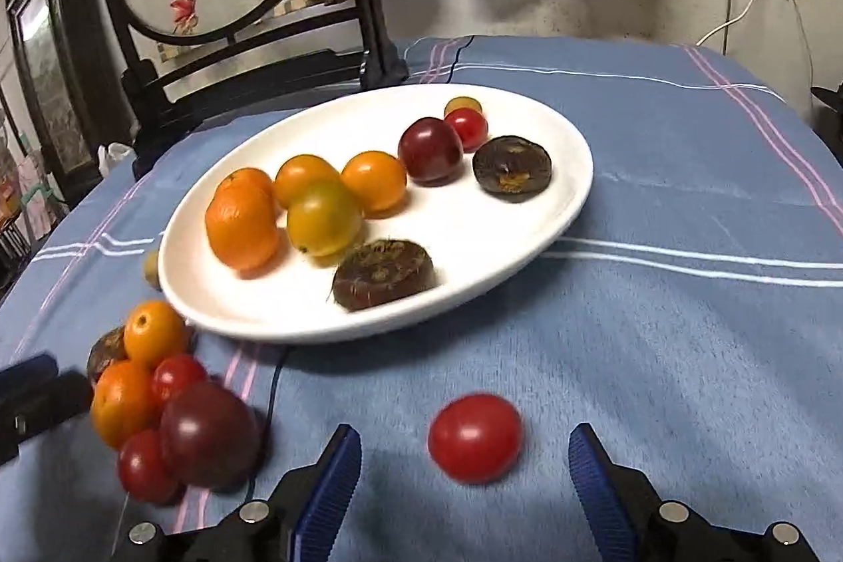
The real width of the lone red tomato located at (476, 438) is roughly 30 mm.
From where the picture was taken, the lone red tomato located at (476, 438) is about 118 mm away.
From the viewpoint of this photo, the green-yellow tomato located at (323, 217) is 177 mm away.
